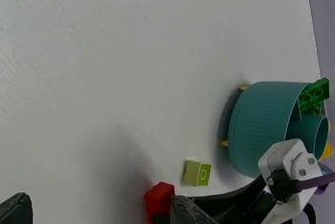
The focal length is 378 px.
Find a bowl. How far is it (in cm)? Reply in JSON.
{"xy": [270, 118], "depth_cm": 49.0}
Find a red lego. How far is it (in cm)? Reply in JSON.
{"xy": [158, 209], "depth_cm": 43.1}
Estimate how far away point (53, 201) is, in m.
0.343
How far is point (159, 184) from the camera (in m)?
0.452
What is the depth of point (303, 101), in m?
0.509
